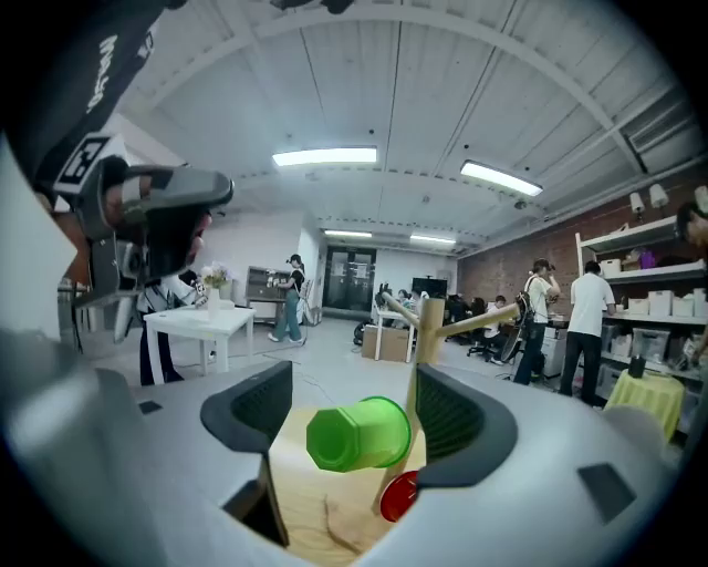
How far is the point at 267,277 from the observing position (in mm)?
3336

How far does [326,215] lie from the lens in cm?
425.1

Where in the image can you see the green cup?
[356, 434]

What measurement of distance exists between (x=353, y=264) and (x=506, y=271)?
446.5 centimetres

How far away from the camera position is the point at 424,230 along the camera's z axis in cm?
434.5

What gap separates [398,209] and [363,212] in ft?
2.780

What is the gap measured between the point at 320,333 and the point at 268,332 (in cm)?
113.9

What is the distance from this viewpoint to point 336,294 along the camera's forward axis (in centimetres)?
564.0

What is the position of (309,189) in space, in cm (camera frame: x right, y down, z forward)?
(-84.2, -186.5, 308.7)

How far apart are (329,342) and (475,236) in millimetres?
4845

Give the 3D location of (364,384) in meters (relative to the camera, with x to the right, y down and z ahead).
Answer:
(0.162, 1.221, 1.807)

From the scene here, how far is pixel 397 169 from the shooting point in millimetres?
2253

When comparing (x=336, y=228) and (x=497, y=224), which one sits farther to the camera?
(x=336, y=228)

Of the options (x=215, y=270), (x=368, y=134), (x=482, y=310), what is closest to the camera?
(x=215, y=270)

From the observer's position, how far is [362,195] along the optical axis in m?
3.136

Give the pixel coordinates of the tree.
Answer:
[427, 333]

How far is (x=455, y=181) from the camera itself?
2205 mm

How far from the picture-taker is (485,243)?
159.52 inches

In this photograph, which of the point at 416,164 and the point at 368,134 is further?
the point at 416,164
